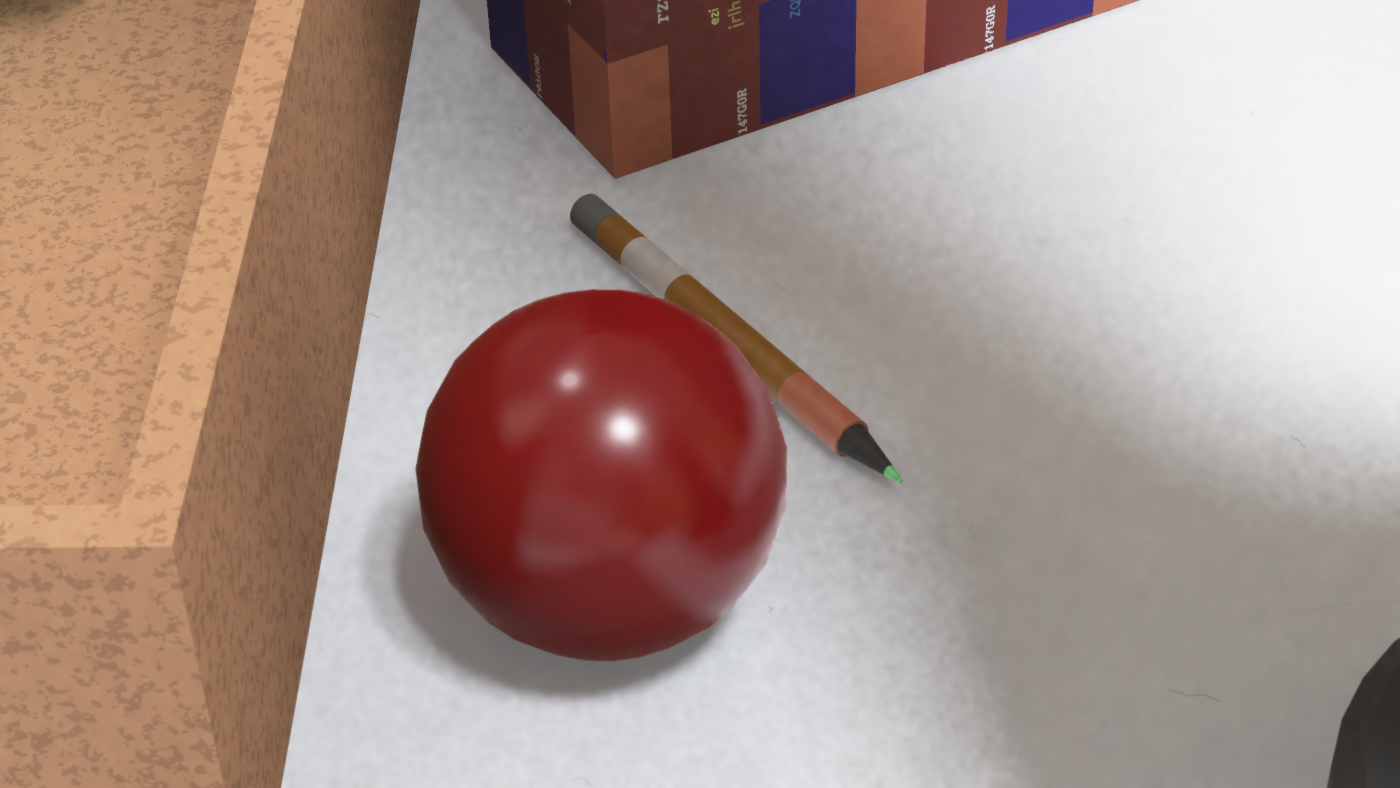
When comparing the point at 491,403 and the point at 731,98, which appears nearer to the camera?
the point at 491,403

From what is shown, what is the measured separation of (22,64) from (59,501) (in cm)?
14.0

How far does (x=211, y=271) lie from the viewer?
36.0cm

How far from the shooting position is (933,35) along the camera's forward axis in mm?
524

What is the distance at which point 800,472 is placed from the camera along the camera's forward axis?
0.437 meters

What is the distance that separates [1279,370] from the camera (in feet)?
1.492

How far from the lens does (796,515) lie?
429 mm

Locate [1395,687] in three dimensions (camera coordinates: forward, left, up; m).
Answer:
(0.349, -0.094, -0.040)

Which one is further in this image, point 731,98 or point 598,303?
point 731,98

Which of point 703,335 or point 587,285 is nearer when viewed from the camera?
point 703,335

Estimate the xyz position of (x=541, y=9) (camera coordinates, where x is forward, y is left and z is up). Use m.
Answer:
(0.507, 0.031, 0.075)

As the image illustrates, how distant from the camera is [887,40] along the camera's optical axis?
1.702 feet

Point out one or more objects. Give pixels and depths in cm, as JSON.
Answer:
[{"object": "ball", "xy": [602, 474], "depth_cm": 36.7}]

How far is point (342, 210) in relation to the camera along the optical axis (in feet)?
1.476

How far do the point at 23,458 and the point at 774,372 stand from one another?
0.424ft

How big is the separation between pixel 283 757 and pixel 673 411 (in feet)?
0.264

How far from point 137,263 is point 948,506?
0.530 ft

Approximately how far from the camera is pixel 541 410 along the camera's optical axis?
1.214 ft
